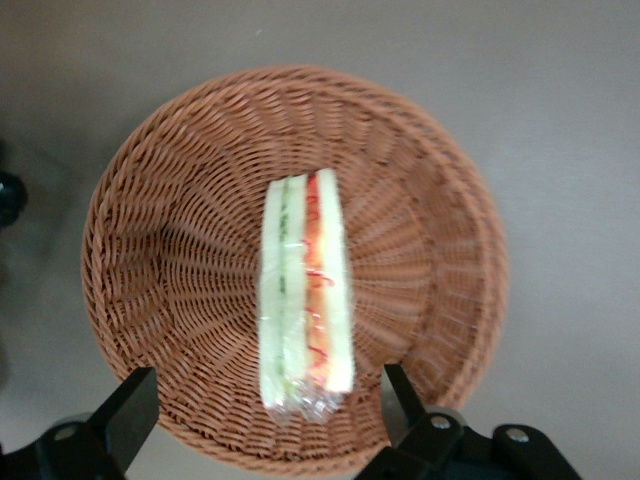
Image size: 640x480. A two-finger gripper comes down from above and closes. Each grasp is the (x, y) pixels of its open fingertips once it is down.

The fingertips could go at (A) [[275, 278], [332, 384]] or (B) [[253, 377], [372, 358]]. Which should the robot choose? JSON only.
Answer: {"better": "B", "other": "slips"}

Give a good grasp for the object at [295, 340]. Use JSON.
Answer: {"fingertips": [[252, 337], [360, 316]]}

